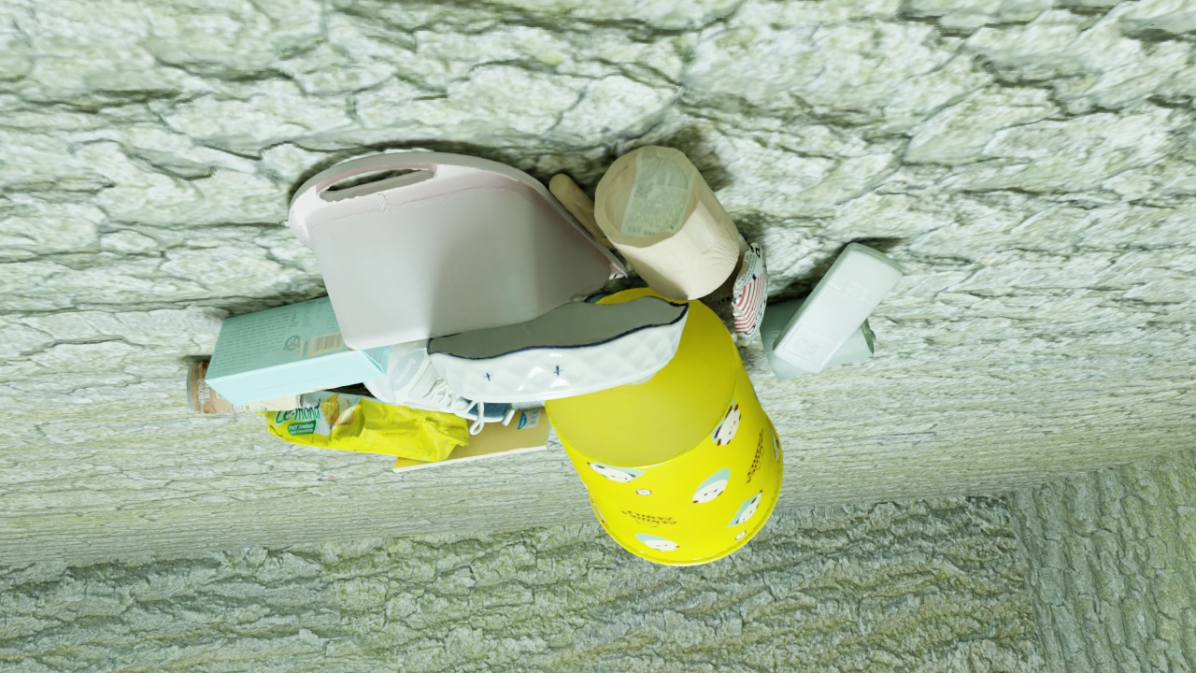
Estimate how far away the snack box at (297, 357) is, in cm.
81.4
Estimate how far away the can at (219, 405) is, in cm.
96.0
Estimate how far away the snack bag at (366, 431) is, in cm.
104.5
